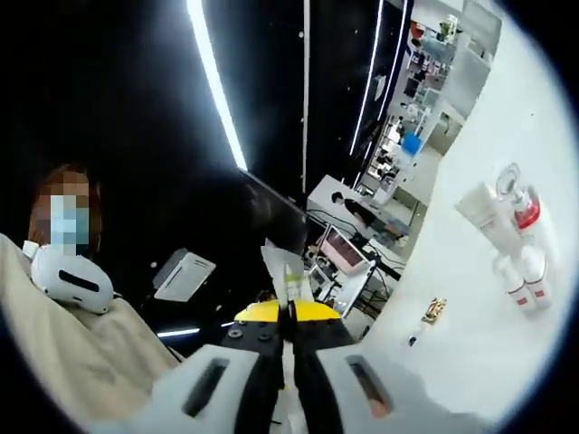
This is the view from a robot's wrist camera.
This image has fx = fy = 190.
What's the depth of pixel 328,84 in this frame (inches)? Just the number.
111.0

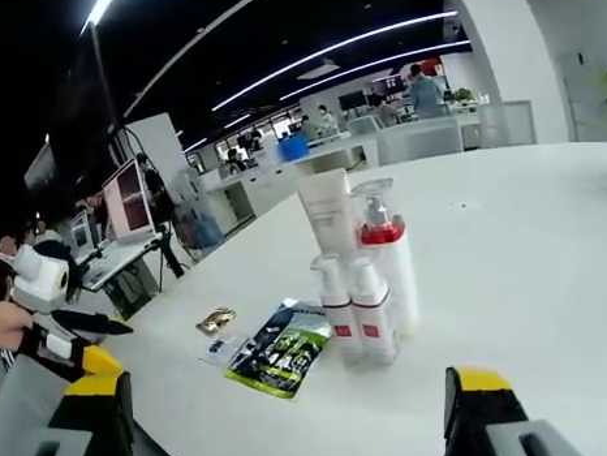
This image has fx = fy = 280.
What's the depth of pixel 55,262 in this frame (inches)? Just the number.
9.1

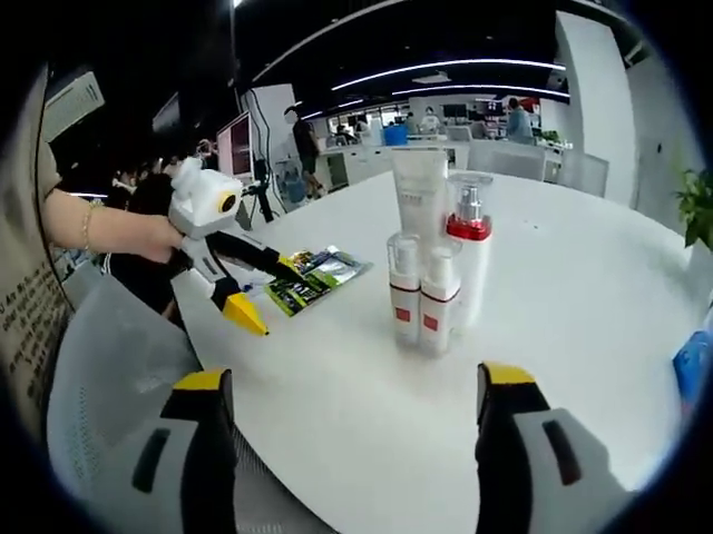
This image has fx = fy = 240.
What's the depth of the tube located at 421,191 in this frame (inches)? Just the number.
7.6

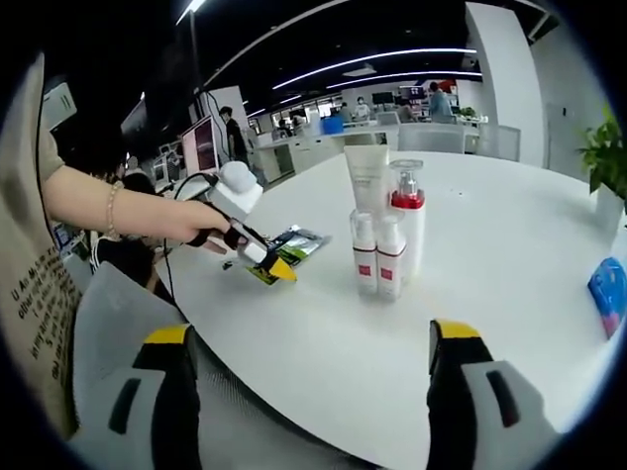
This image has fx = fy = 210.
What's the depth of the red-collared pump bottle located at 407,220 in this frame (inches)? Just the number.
8.6

